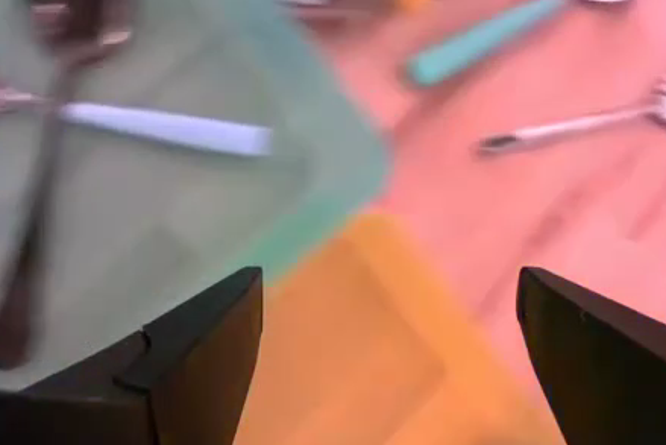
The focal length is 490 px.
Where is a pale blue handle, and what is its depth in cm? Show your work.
Location: (179, 129)
Edge pixels: (59, 112), (269, 143)
Apparent span = sqrt((269 - 59)**2 + (143 - 112)**2) = 212 px
Physical span ~ 9.6 cm
Depth = focal length * physical span / apparent span = 490 * 9.6 / 212 = 22.2 cm
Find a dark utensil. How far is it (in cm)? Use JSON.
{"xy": [52, 135], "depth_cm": 22.0}
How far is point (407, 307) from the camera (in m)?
0.277
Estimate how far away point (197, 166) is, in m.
0.241
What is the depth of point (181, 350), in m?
0.068
